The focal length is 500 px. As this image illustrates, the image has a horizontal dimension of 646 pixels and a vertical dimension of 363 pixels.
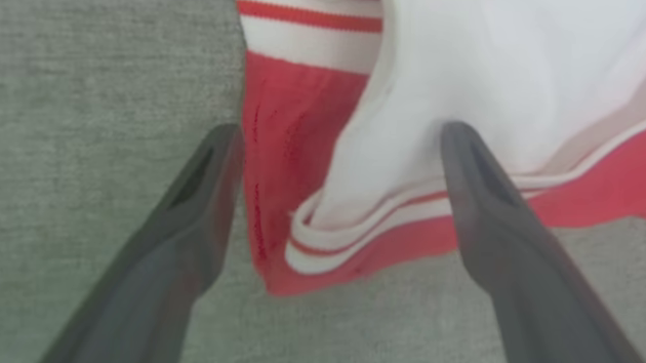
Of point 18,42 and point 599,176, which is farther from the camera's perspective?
point 599,176

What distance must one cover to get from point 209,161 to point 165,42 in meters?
0.04

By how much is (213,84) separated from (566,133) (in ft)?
0.29

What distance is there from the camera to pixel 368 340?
0.14m

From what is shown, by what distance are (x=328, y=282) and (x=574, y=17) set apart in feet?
0.29

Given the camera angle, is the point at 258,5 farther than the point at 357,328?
No

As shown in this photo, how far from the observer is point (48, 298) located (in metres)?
0.12

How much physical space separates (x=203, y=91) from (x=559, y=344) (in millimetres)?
89

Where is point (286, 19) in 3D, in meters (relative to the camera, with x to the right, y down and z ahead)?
(-0.009, -0.038, 0.117)

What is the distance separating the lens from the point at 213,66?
0.388 ft

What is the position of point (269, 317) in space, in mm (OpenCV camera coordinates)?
(-13, 33, 134)

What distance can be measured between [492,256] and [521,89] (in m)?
0.05

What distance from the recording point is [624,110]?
0.416ft

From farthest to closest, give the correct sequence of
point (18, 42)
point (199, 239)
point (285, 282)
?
point (285, 282) > point (18, 42) > point (199, 239)

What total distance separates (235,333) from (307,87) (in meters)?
0.06

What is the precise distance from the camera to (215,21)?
0.383 ft

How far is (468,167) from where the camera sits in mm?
89

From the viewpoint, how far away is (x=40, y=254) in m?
0.12

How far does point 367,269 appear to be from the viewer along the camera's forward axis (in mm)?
133

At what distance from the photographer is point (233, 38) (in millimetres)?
118

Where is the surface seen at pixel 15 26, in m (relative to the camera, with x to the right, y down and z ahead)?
(-0.065, -0.033, 0.107)

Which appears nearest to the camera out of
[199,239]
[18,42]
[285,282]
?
[199,239]
